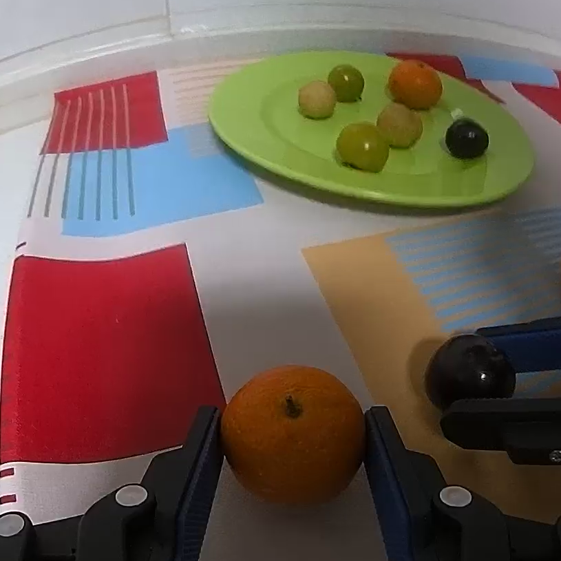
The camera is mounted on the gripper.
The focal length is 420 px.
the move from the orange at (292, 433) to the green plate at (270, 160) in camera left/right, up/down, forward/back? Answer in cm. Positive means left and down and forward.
(1.1, -10.4, 10.6)
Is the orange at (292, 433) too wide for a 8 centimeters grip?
No.
